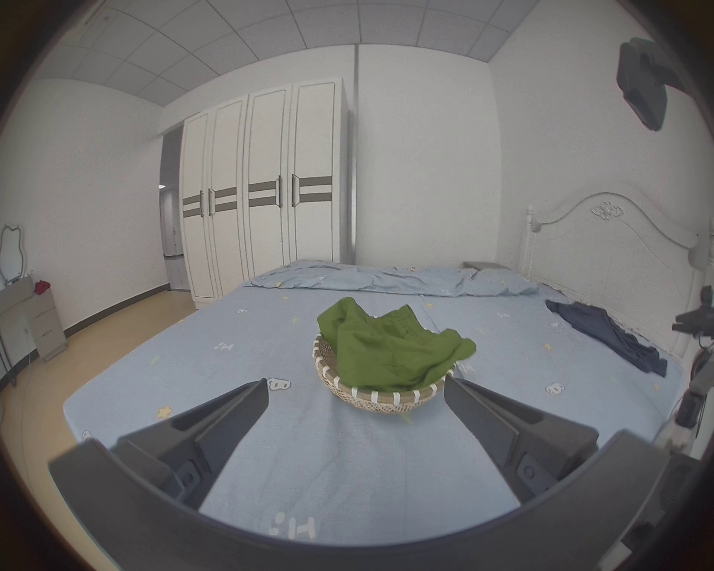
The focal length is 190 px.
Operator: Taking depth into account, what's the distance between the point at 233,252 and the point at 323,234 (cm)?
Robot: That's roughly 83 centimeters.
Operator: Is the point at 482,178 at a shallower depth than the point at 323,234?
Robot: no
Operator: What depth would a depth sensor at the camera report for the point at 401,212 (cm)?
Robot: Roughly 178 centimeters.
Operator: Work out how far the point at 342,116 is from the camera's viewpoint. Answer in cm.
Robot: That's 119 centimeters.
